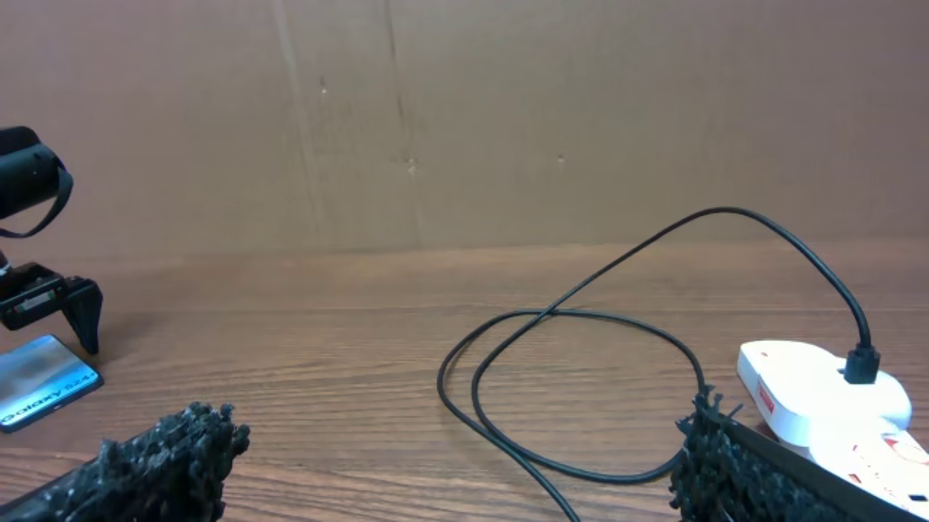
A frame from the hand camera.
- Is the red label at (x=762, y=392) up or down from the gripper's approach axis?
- Down.
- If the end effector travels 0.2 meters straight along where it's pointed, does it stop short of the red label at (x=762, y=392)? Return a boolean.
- False
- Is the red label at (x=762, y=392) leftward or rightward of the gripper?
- Right.
